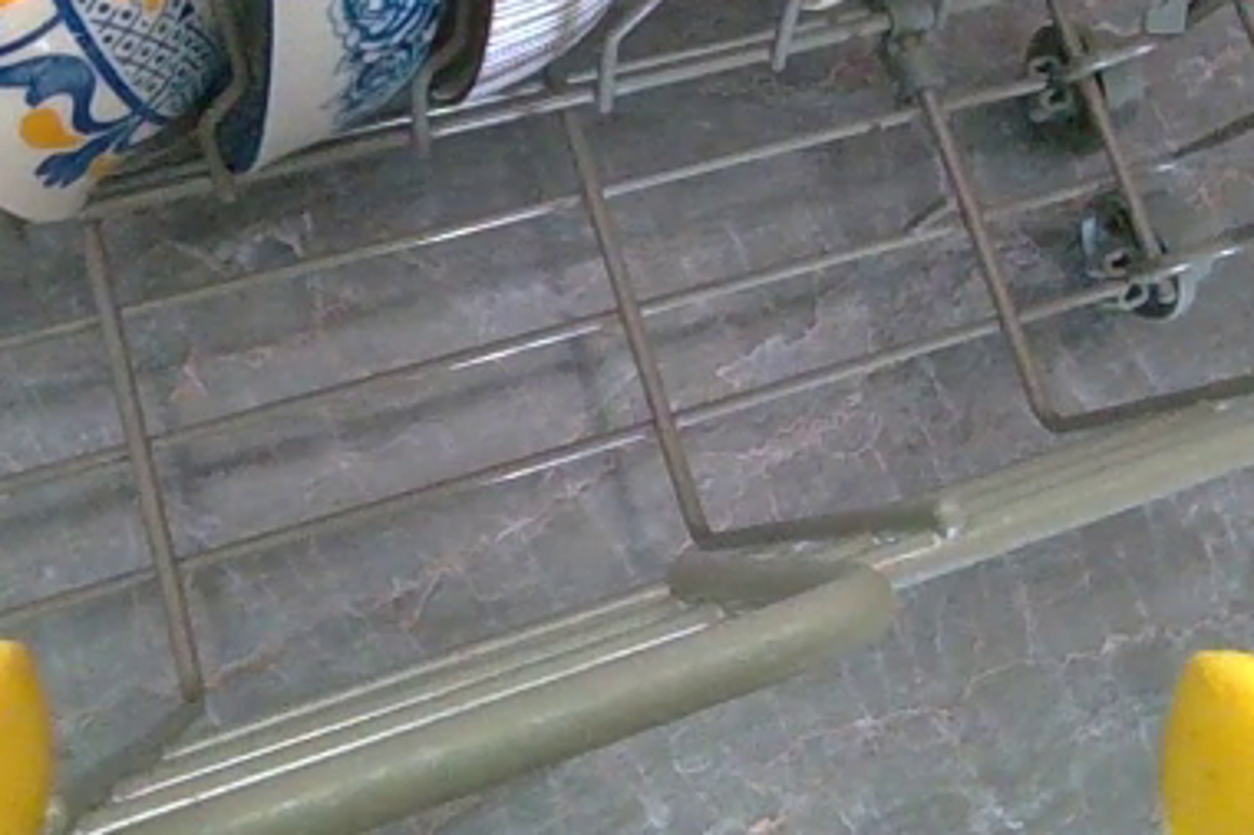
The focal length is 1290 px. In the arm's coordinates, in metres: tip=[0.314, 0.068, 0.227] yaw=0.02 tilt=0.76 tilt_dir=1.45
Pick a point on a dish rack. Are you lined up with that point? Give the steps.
Dish rack: at (529, 717)
Spot straight below the gripper: (603, 712)
Error right in the image ≈ -0.005 m
Error up in the image ≈ 0.000 m
Image right, in the arm's axes = (cos(yaw), sin(yaw)) = (cos(0.02), sin(0.02)) = (1.000, 0.020)
Image up, in the arm's axes = (-sin(yaw), cos(yaw)) = (-0.020, 1.000)
Move = error right × image right + error up × image up = -0.005 × (1.000, 0.020) + 0.000 × (-0.020, 1.000) = (-0.005, 0.000) m
Target = tip + move = (0.314, 0.068) + (-0.005, 0.000) = (0.309, 0.068) m
Distance to move = √((-0.005)² + 0.000²) = 0.005 m
Lined up (within 0.02 m)? 0.005 < 0.02, so yes
